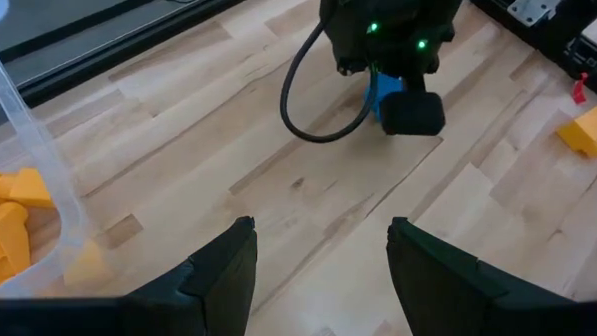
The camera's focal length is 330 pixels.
(1) How far ahead of the fingertips is the yellow plastic block at column 21, row 188, measured along the gripper's pointing direction? Answer in meters. Round it. Digits only.
Solution: 0.19
(2) Along the approach direction, how far must the gripper still advance to reach the orange block at column 1, row 253? Answer in meters. Round it. Digits only.
Solution: 0.15
(3) left or right of the jaws: the yellow plastic block at column 21, row 188
Solution: left
(4) Tell me the sideways offset of the orange block at column 1, row 253 relative to the end effector. Answer in meters. Round it.
Solution: left by 0.27
